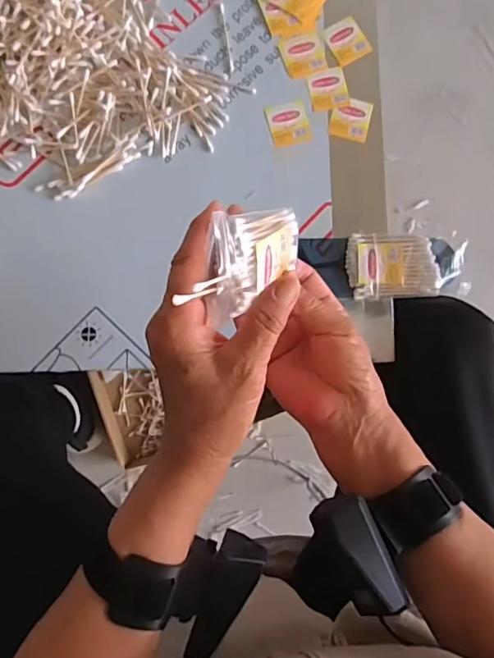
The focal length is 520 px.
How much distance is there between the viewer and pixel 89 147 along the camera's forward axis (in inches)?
19.33

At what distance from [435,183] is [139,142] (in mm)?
758

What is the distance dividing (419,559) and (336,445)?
8.2cm

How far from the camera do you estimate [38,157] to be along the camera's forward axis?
0.49 m

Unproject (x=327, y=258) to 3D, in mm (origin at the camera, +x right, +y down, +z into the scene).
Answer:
(79, -68, 505)

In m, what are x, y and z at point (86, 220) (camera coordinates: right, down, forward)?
(-0.156, -0.106, 0.502)

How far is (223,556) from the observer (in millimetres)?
293

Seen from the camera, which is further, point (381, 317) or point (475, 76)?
point (475, 76)

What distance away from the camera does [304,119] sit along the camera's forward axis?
519mm

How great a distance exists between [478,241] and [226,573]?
96.8cm

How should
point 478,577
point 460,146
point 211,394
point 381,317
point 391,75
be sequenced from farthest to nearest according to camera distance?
point 391,75, point 460,146, point 381,317, point 478,577, point 211,394

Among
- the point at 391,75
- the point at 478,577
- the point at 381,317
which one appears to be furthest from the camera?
the point at 391,75

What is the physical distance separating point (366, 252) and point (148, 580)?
348 mm

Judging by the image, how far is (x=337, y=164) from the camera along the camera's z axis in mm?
520

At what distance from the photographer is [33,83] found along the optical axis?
0.49 meters

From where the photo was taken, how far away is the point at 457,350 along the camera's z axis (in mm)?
467

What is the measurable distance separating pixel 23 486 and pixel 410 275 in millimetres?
417

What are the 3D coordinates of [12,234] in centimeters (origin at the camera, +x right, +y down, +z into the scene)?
(-22.0, -8.9, 48.6)

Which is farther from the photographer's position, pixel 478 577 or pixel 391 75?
pixel 391 75

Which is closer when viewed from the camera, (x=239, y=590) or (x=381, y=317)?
(x=239, y=590)

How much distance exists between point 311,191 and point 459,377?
226 mm

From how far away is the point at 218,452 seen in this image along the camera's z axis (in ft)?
0.92

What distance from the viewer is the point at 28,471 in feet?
1.61
